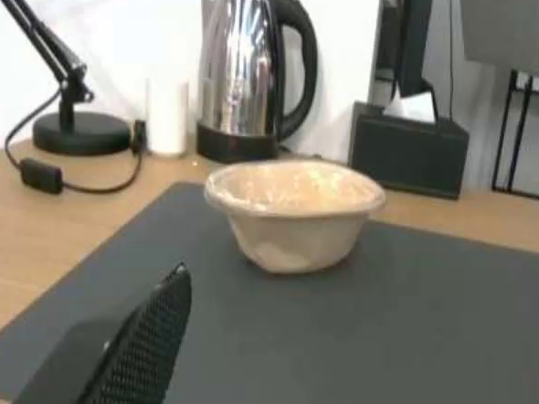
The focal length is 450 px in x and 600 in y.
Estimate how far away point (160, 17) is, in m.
0.877
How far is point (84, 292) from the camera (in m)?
0.375
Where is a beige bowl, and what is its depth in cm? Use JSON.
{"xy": [294, 211], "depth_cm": 41.1}
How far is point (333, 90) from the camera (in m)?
0.880
